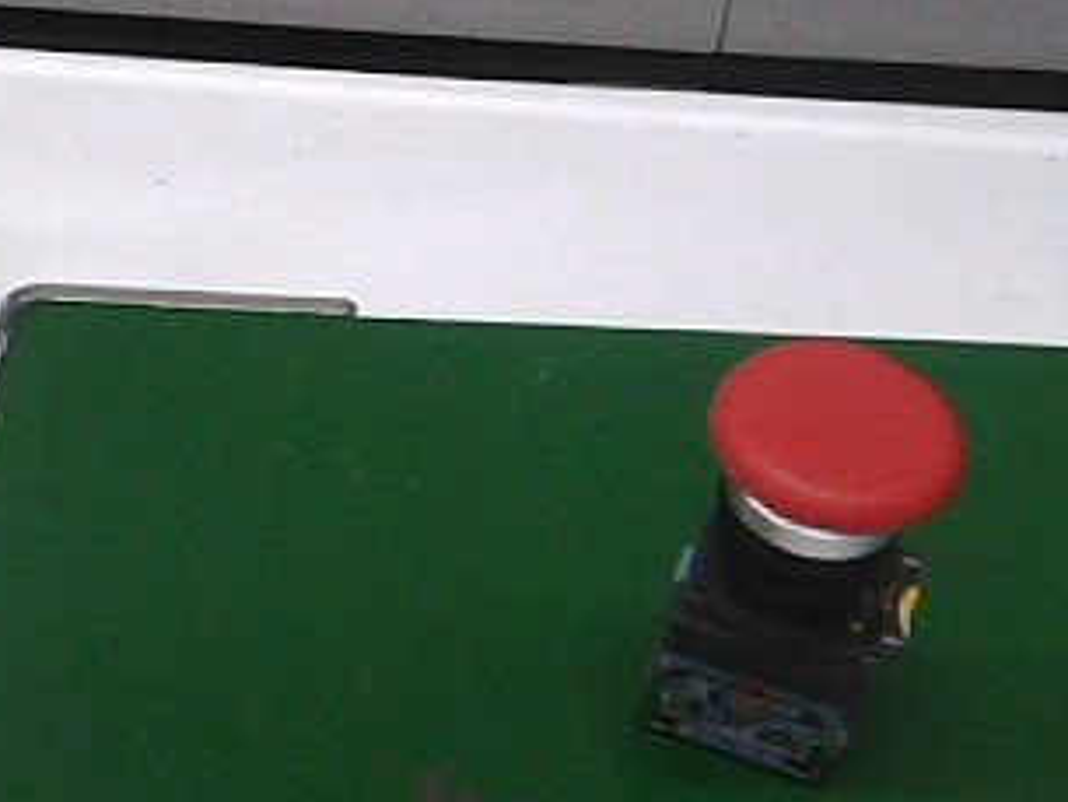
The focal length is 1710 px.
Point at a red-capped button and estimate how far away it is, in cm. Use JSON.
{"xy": [838, 436], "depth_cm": 26.6}
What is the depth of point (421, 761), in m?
0.312
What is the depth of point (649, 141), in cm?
53.7
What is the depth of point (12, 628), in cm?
32.8
